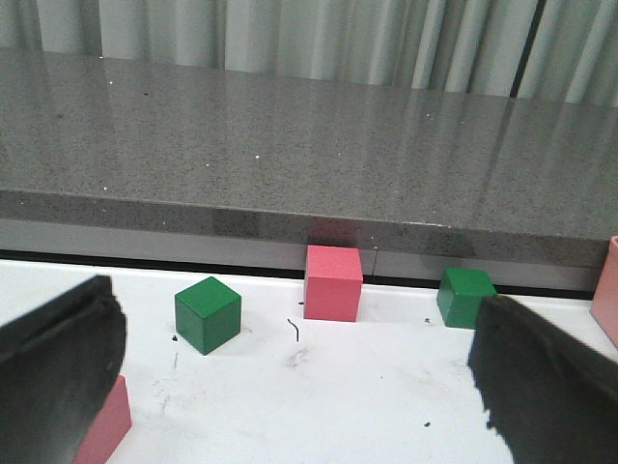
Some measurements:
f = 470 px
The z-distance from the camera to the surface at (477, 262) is 56.7 cm.
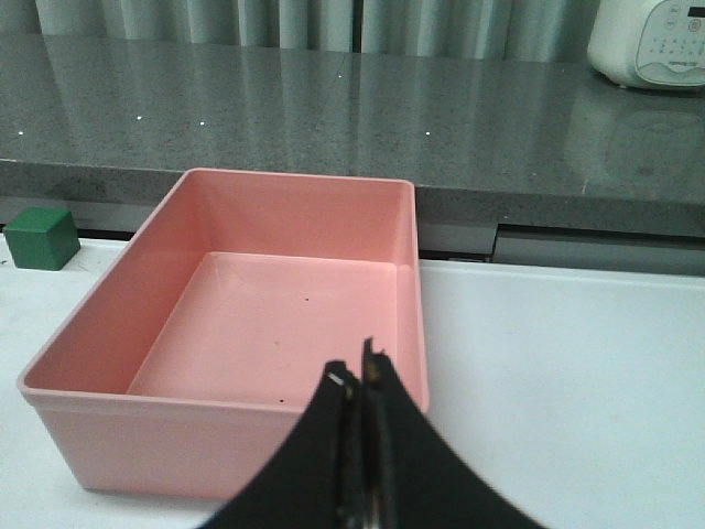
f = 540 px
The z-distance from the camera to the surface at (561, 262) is 62.7 cm.
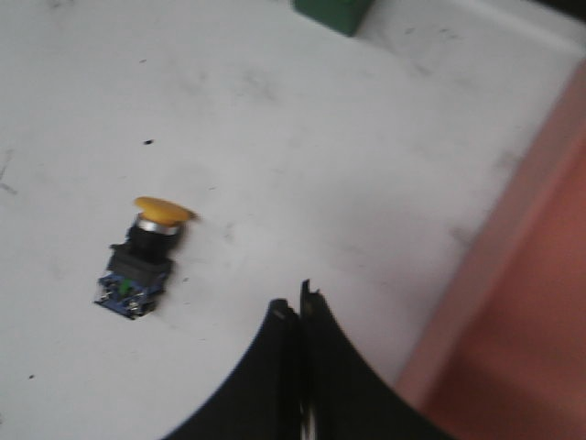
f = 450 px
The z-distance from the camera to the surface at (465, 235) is 29.5 cm.
